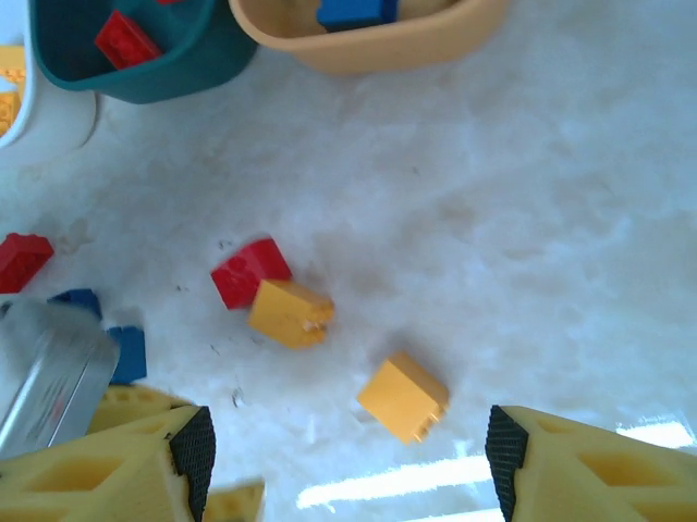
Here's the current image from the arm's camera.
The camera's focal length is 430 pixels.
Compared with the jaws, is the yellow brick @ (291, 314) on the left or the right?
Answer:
Left
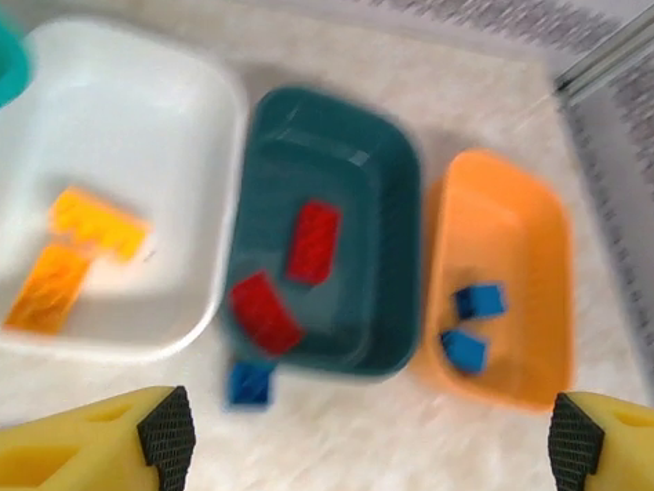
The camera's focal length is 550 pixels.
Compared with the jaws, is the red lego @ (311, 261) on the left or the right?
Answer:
Left
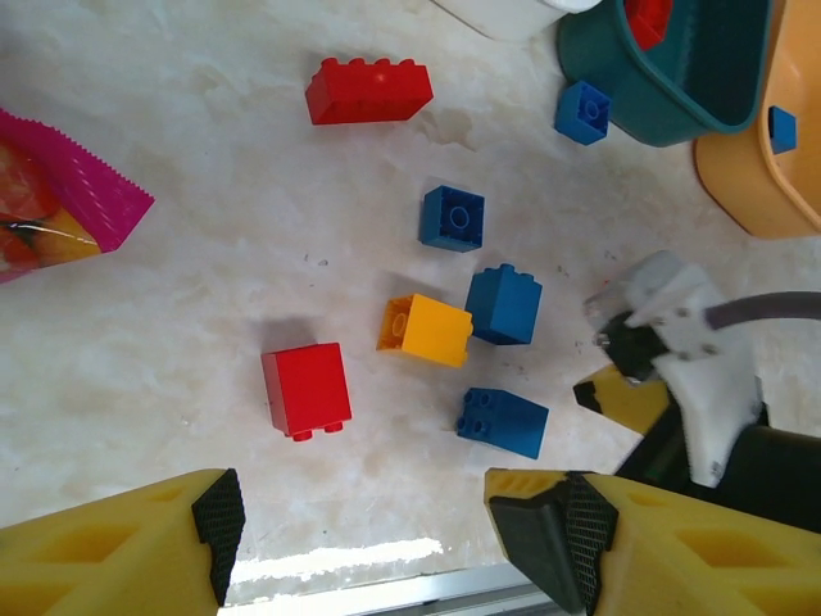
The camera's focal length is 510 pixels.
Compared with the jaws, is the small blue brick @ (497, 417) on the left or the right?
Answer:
Right
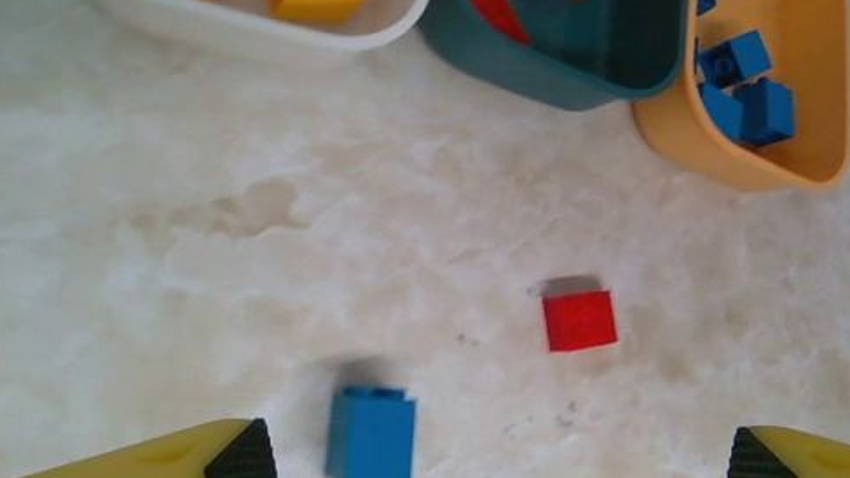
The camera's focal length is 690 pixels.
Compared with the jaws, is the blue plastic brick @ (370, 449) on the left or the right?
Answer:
Left
